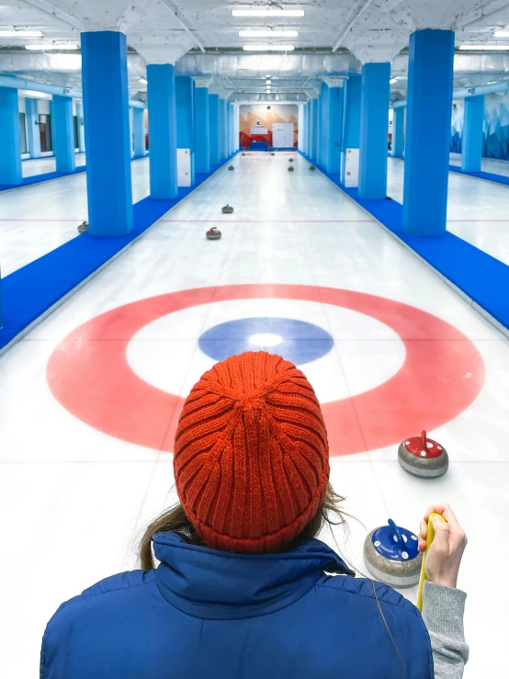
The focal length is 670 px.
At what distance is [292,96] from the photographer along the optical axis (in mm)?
43750

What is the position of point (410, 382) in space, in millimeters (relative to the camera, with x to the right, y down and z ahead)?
(1277, 354, 5461)

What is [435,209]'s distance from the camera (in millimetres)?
12266

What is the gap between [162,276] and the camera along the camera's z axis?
945 cm

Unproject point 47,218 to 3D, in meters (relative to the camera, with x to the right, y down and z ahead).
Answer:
(-4.73, -2.77, 15.22)

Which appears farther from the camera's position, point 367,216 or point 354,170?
point 354,170

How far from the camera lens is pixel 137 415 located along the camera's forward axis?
15.9 ft

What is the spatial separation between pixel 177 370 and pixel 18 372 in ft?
4.53

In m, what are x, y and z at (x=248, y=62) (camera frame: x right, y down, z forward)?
(-0.18, -8.26, 19.83)

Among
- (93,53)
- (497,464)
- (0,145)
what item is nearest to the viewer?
(497,464)

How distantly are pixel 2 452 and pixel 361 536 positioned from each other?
2379 millimetres

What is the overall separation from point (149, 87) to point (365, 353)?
13.7 m

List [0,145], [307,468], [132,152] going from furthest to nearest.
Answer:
1. [132,152]
2. [0,145]
3. [307,468]

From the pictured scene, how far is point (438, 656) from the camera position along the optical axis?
128cm

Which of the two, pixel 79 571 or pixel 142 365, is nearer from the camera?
pixel 79 571

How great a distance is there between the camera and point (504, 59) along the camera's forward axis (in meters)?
20.0

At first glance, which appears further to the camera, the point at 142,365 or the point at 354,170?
the point at 354,170

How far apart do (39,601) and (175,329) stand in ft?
13.7

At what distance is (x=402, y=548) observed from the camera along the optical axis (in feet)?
10.1

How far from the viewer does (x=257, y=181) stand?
2562 cm

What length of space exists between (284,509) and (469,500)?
292cm

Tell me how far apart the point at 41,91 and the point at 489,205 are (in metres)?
17.4

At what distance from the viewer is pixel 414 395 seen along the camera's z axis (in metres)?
5.21
